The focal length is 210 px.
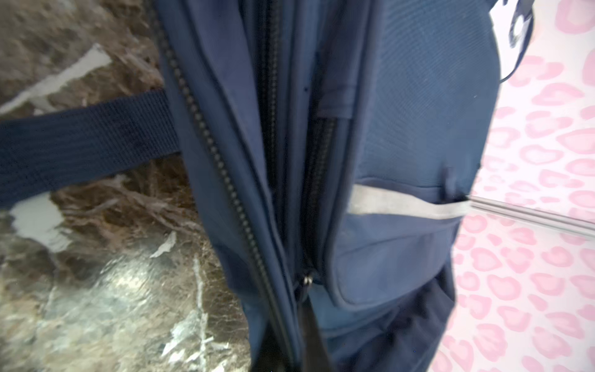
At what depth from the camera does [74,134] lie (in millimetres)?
78

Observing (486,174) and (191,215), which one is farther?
(486,174)

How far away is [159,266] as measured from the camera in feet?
0.365

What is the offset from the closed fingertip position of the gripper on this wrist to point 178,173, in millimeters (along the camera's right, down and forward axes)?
(-57, -57, 13)

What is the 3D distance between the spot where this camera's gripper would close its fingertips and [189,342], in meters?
0.087

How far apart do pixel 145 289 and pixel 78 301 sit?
0.082 ft

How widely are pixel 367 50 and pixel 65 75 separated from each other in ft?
0.346

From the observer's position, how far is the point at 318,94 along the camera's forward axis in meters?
0.066

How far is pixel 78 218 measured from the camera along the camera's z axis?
86 mm

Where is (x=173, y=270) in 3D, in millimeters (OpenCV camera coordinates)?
(-65, 45, 117)

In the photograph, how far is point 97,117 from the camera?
0.081 metres

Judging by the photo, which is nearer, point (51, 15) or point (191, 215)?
point (51, 15)

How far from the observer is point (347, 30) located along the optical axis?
6.1 centimetres

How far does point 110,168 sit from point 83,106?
0.077ft

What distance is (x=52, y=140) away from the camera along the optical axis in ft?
0.247

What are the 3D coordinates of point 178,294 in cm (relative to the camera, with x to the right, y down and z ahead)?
(-6.5, 5.9, 12.2)

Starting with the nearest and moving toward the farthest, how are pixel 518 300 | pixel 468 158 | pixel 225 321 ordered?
1. pixel 225 321
2. pixel 468 158
3. pixel 518 300

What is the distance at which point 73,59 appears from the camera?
0.249 feet

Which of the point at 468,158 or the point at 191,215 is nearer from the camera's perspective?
the point at 191,215

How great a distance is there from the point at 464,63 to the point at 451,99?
2.2cm

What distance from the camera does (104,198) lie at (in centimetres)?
9.0

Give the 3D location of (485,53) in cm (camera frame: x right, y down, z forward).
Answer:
(13.5, -8.5, 14.4)

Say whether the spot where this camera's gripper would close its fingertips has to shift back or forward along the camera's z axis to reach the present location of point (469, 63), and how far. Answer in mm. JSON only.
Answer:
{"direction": "forward", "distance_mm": 36}

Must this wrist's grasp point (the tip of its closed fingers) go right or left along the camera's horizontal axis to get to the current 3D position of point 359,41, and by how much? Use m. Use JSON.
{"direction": "right", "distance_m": 0.021}

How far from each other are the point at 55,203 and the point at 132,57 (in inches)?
2.45

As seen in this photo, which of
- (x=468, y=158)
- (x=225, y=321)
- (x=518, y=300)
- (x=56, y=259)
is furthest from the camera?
(x=518, y=300)

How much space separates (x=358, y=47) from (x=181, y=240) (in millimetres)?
118
